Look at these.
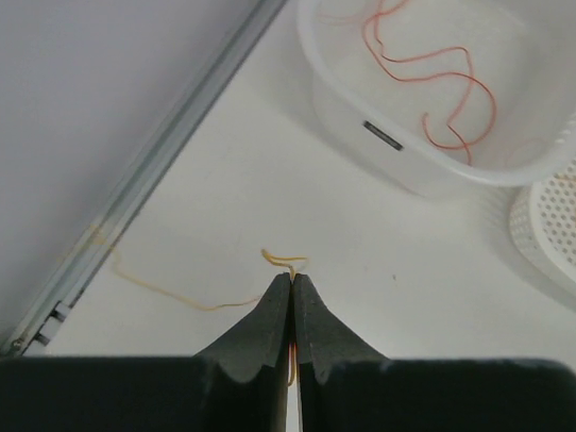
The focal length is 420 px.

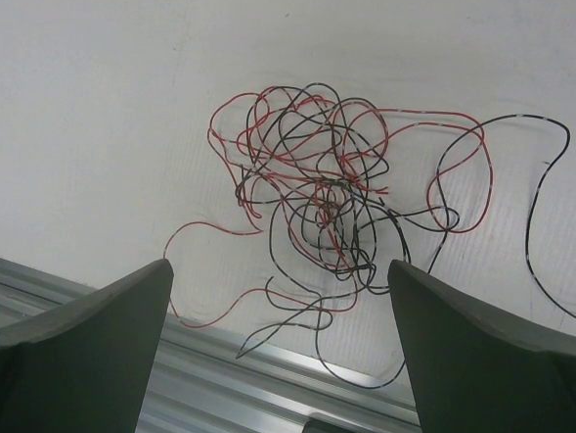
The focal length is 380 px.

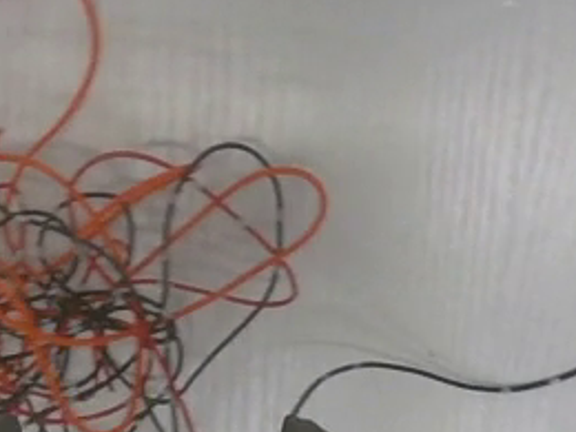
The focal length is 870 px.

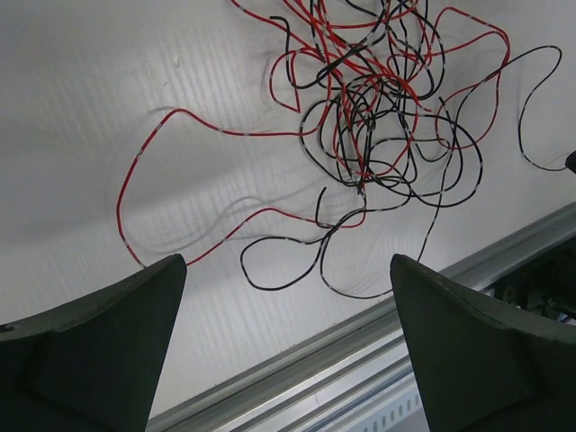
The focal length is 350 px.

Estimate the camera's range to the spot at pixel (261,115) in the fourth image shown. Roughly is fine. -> 20 centimetres
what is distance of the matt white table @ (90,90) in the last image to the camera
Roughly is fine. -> 17 centimetres
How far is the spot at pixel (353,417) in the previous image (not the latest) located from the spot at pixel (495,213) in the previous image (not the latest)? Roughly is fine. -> 7 centimetres
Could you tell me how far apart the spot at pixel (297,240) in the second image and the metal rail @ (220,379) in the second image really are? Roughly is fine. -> 14 centimetres
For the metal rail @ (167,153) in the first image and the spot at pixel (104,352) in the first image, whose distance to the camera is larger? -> The metal rail @ (167,153) in the first image
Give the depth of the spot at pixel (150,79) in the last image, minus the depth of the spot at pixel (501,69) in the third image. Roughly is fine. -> -8 centimetres
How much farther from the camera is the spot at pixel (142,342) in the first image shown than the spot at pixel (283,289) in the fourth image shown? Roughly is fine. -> 20 centimetres
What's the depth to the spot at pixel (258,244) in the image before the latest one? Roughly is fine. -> 26 centimetres
